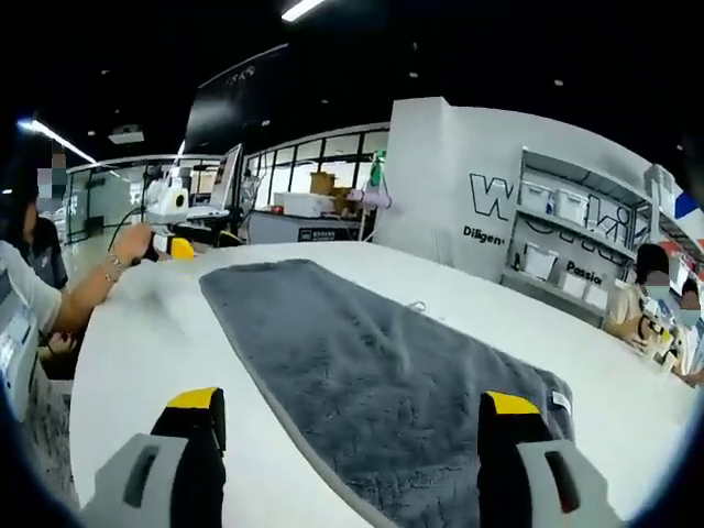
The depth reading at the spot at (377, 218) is 310.8 centimetres.
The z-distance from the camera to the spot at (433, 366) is 28.1 centimetres.
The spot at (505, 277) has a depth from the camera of 207.8 centimetres.
